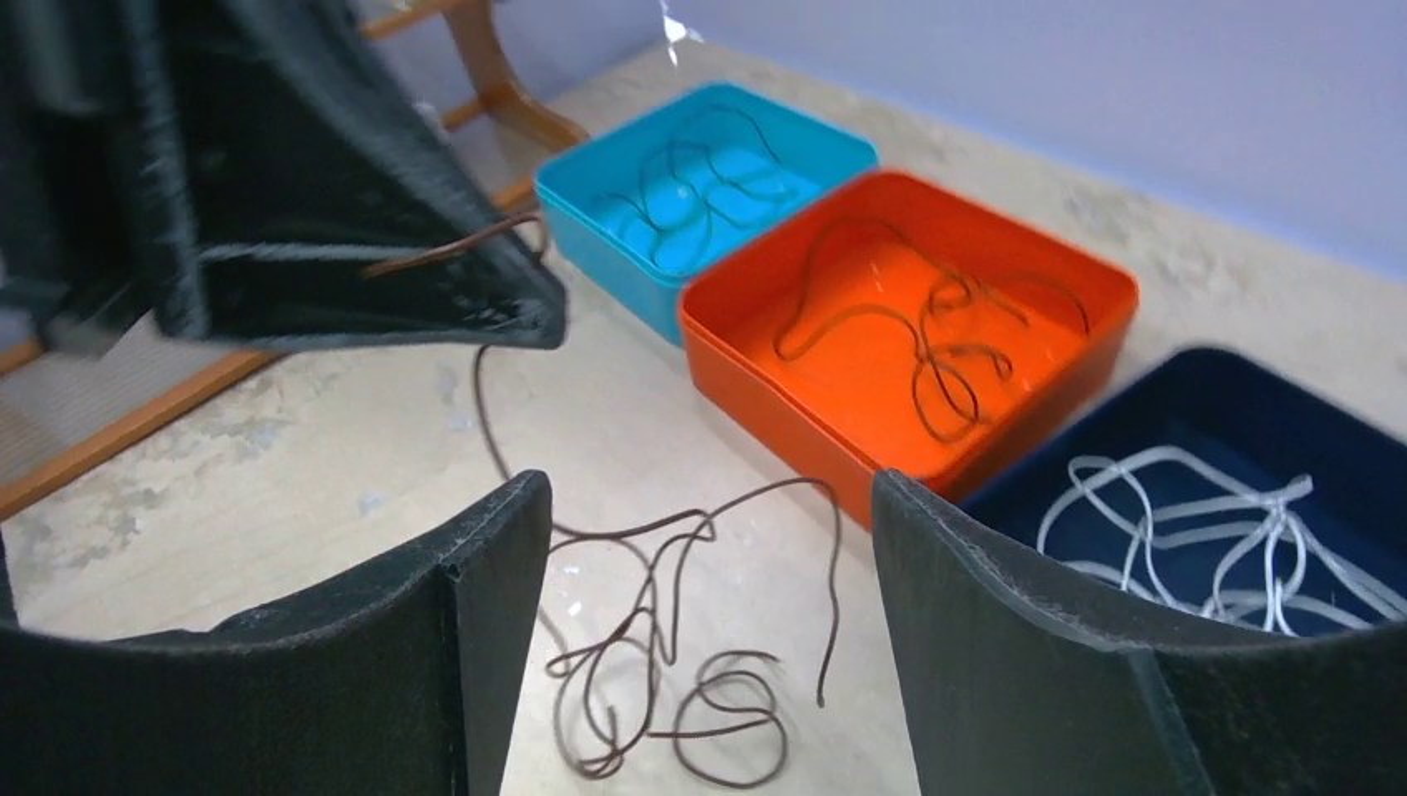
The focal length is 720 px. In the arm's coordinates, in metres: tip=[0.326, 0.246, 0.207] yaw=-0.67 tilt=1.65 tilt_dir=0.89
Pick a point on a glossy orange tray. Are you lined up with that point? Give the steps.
Glossy orange tray: at (803, 314)
Going straight down, the gripper lands at: (785, 774)
Gap right in the picture ≈ 0.031 m
Gap up in the picture ≈ 0.271 m
Picture right, in the arm's axes = (cos(yaw), sin(yaw)) = (cos(-0.67), sin(-0.67)) = (0.784, -0.621)
Picture up, in the arm's axes = (-sin(yaw), cos(yaw)) = (0.621, 0.784)
Move = gap right × picture right + gap up × picture up = 0.031 × (0.784, -0.621) + 0.271 × (0.621, 0.784) = (0.193, 0.193) m
New position = tip + move = (0.326, 0.246) + (0.193, 0.193) = (0.519, 0.439) m
Length of the move = √(0.193² + 0.193²) = 0.273 m
Lined up (within 0.02 m)? 0.273 ≥ 0.02, so no
